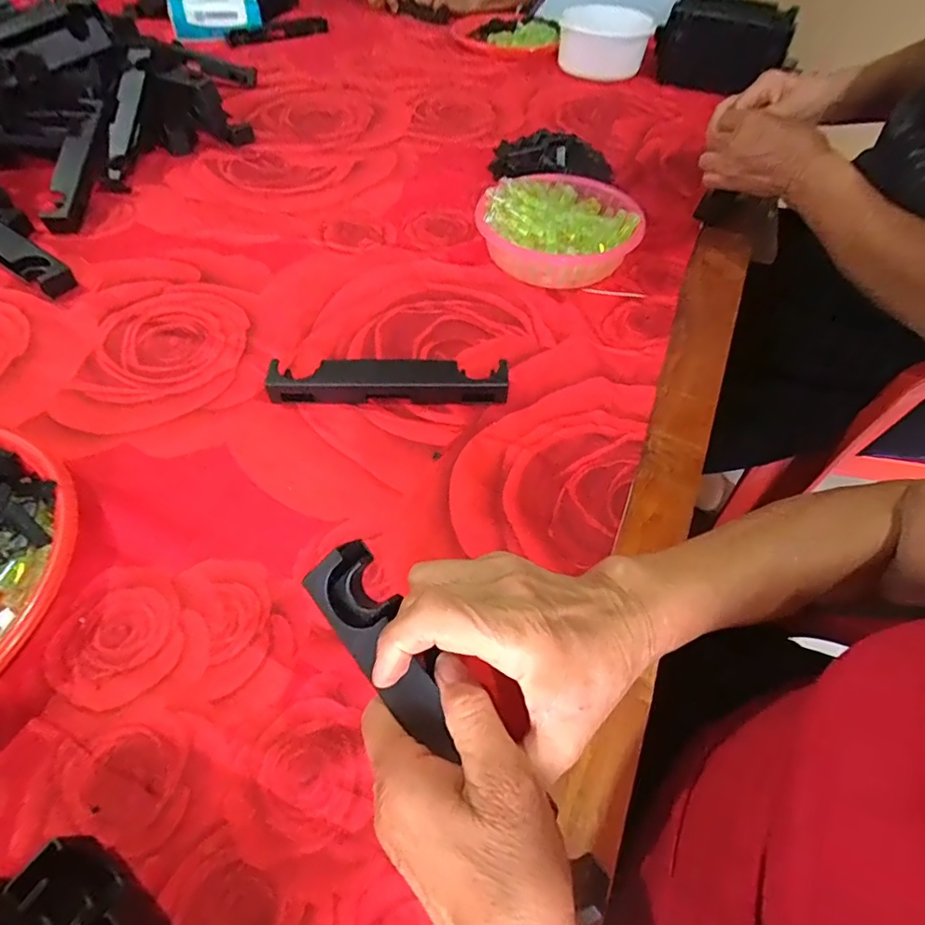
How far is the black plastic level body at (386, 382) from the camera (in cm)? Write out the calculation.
Edge pixels: (265, 382), (508, 382)
Real size ≈ 20.1 cm
Size in pixels = 508 − 265 = 243 px
Focal length ≈ 550 px
Distance = focal length × real size ÷ size in pixels = 550 × 20.1 ÷ 243 = 45.5 cm
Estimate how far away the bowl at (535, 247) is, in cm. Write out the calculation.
Edge pixels: (478, 230), (644, 230)
Real size ≈ 17.6 cm
Size in pixels = 644 − 478 = 166 px
Distance = focal length × real size ÷ size in pixels = 550 × 17.6 ÷ 166 = 58.3 cm
